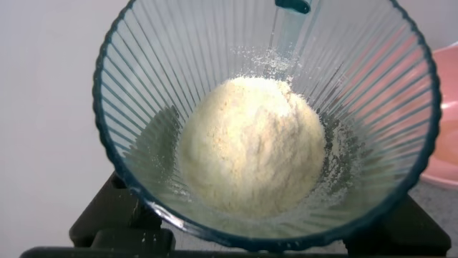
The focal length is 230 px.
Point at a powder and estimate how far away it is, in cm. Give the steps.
Location: (250, 146)
Edge pixels: (199, 105), (307, 194)
Apparent span = sqrt((307 - 199)^2 + (194 - 105)^2) = 140 px
Physical span: about 7.9 cm
Depth = focal length * physical span / apparent span = 230 * 7.9 / 140 = 13.0 cm
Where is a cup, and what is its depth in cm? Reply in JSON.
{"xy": [265, 122], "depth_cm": 12.8}
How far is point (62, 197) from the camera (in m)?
0.470
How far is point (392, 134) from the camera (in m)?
0.092
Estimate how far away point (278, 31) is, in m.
0.133
